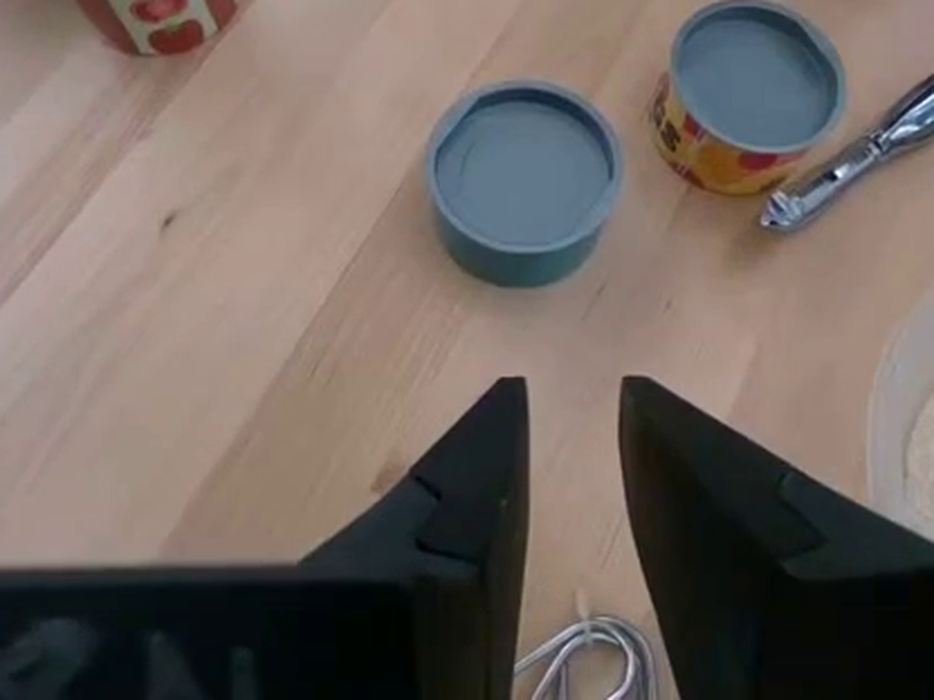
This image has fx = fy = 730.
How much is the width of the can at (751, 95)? roughly 2.8 in
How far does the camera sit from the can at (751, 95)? roughly 10.1 in
